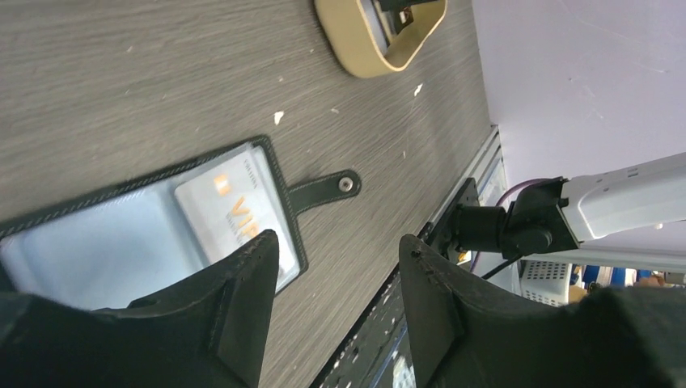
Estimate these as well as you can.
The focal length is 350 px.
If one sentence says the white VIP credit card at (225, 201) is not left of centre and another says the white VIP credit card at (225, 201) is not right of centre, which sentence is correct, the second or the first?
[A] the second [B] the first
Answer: A
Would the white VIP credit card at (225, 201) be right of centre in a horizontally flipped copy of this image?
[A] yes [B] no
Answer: A
